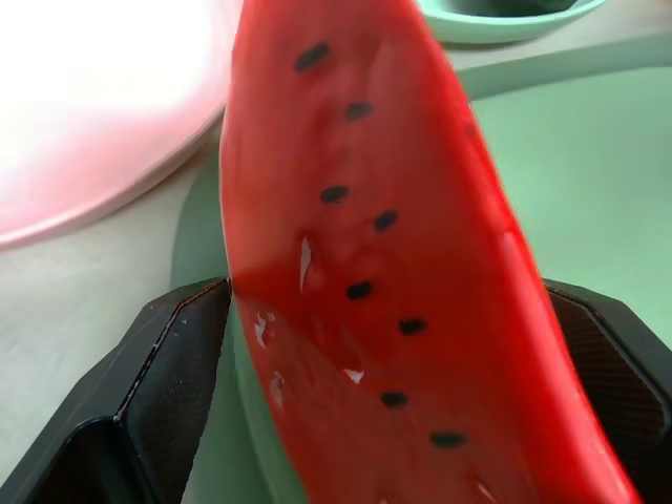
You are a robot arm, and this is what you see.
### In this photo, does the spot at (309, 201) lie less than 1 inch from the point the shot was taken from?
no

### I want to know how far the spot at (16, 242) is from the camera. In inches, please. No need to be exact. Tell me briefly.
About 5 inches from the camera.

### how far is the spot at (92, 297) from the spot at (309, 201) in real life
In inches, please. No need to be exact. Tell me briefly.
Somewhere around 4 inches.

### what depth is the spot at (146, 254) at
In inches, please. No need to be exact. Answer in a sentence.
I'd estimate 5 inches.

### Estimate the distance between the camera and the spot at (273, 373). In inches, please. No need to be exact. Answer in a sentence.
The depth is 4 inches.

